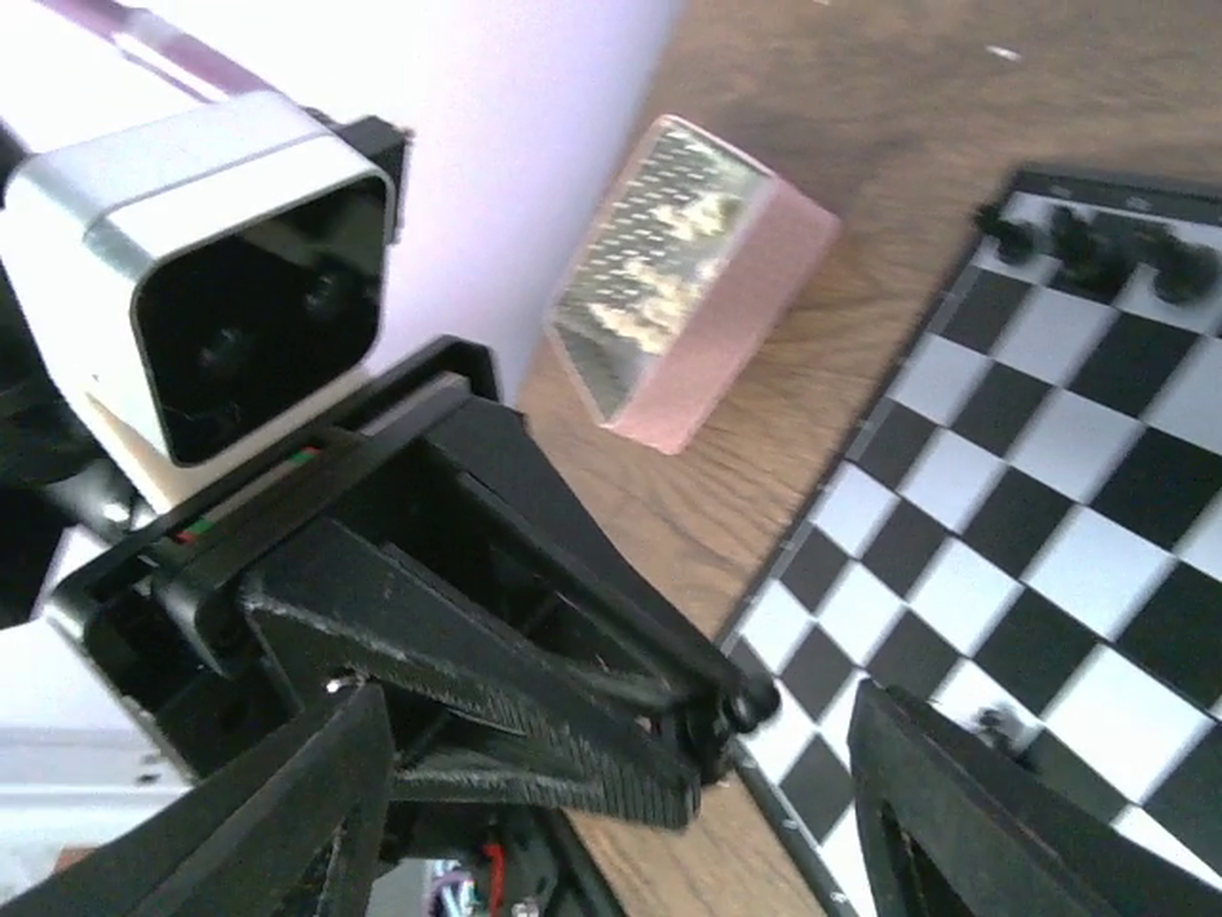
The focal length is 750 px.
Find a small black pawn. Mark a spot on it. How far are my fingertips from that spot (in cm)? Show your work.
Where the fingertips would meet: pixel (619, 727), depth ~ 9.5 cm
Small black pawn: pixel (1186, 268), depth ~ 23.0 cm
Ahead = object depth - fingertip depth = 23.0 - 9.5 = 13.5 cm
Right of the fingertips ~ 17.9 cm
Down from the fingertips ~ -9.4 cm
Distance = sqrt(ahead**2 + right**2 + down**2) = sqrt(13.5**2 + 17.9**2 + (-9.4)**2) = 24.3 cm
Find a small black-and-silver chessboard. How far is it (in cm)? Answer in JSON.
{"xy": [1007, 539], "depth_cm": 26.2}
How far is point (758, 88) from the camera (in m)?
0.520
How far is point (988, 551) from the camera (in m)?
0.266
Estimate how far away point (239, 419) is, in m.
0.117
